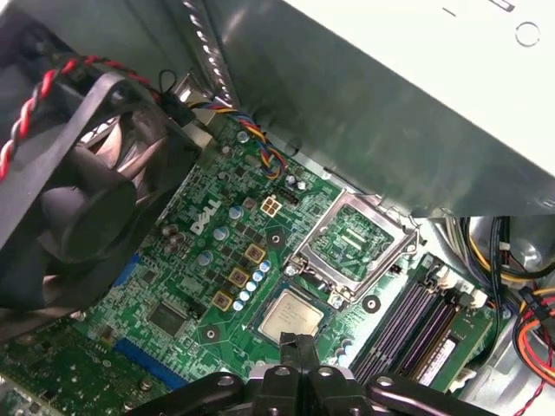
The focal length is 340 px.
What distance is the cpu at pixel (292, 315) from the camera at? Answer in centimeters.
21.7
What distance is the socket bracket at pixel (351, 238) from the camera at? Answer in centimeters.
22.5
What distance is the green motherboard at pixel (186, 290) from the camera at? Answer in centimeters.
22.5
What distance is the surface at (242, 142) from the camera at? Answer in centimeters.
22.8
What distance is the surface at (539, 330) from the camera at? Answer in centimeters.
20.5
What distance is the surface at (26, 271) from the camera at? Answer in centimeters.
11.7
